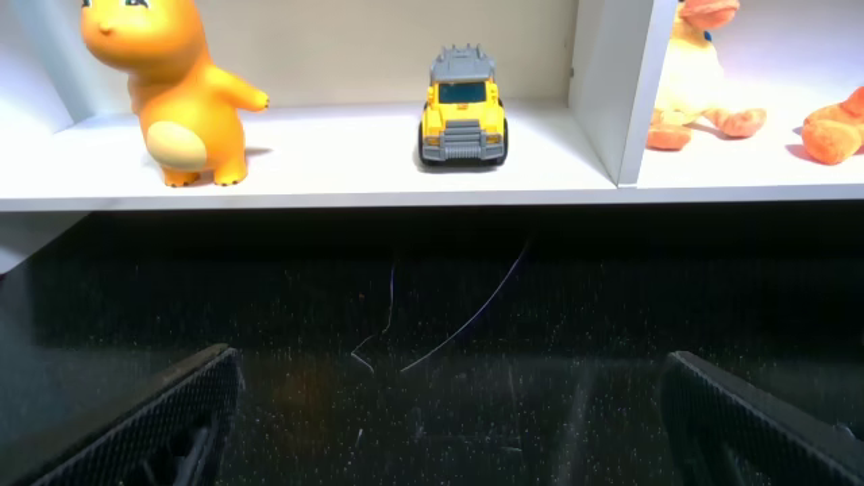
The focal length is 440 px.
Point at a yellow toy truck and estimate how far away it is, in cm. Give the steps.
Location: (463, 126)
Edges: (463, 49), (463, 161)
Apparent size = 161 - 49 = 112 px
Real size ≈ 8.3 cm
Distance = focal length * real size / apparent size = 440 * 8.3 / 112 = 32.6 cm
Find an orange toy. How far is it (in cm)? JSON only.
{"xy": [832, 134], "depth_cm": 30.1}
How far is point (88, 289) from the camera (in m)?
0.38
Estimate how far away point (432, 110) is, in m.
0.31
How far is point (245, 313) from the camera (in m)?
0.34
